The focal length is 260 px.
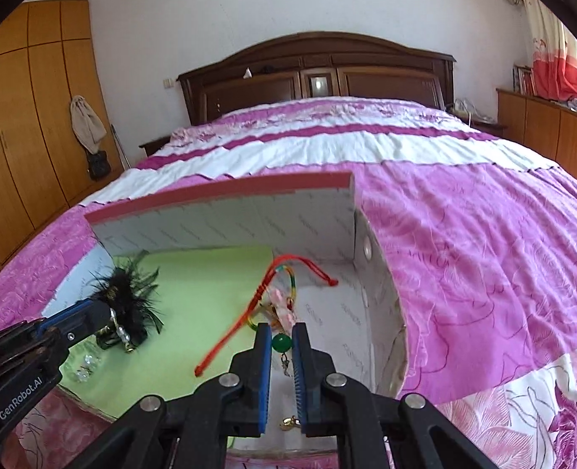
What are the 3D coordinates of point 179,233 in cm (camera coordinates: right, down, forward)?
(-9.9, -0.3, 22.2)

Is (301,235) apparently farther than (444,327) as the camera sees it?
Yes

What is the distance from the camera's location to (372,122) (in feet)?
2.806

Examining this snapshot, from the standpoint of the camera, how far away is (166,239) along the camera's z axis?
228mm

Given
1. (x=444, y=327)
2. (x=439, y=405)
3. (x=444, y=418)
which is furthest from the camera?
(x=444, y=327)

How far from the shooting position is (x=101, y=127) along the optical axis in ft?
5.637

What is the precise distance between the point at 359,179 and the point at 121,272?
0.333 meters

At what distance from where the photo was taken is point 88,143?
159.5cm

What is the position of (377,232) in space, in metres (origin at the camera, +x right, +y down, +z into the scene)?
(0.089, -0.004, 0.247)

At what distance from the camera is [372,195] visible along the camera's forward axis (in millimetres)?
295

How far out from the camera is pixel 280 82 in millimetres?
1578

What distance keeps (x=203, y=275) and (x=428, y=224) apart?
223 millimetres

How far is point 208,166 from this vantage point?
1.799 ft

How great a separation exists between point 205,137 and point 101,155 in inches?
55.21

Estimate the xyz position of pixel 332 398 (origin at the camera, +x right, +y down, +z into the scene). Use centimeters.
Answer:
(1.4, 5.0, 6.7)

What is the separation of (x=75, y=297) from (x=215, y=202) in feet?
0.603

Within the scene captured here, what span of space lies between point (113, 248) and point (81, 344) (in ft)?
0.375

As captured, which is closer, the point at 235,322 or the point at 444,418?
the point at 444,418

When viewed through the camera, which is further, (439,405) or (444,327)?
(444,327)

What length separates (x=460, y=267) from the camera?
18.2cm

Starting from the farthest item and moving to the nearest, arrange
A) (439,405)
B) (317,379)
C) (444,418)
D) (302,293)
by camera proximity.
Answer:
(302,293) > (439,405) > (317,379) > (444,418)

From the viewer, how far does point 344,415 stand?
0.191 ft

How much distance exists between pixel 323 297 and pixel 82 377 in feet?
0.701
